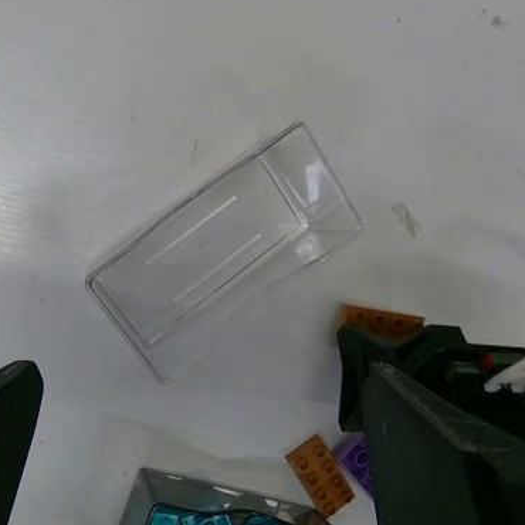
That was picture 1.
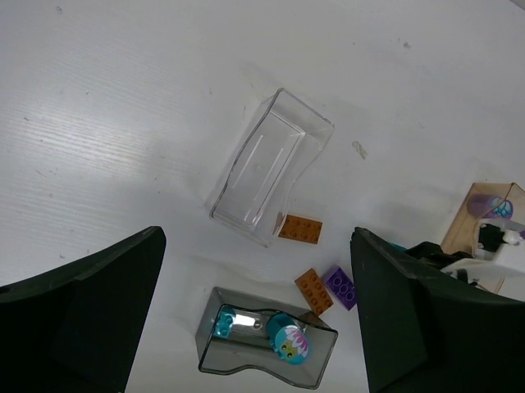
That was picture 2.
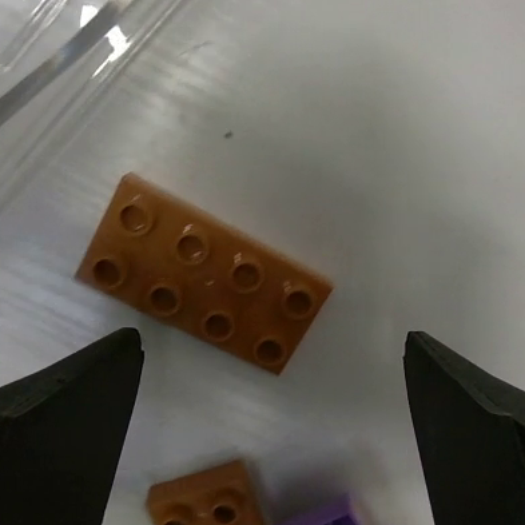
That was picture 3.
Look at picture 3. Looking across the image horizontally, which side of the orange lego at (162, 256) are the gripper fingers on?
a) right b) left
a
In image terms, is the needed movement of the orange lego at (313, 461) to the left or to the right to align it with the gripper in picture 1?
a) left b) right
a
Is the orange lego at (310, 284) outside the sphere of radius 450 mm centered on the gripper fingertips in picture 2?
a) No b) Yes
a
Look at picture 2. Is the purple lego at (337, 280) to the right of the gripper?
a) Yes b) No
a
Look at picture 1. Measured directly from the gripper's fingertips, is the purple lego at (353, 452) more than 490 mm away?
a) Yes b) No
b
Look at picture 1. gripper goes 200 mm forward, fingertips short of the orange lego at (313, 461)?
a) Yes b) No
b
